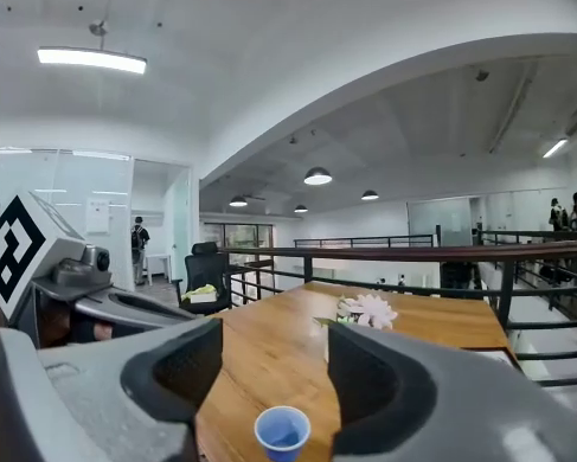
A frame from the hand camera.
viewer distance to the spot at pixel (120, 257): 1.88 m
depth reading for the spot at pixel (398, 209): 5.27 m
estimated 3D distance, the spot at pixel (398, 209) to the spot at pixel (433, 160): 1.78 m
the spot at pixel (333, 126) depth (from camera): 3.42 m
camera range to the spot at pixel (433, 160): 4.30 m
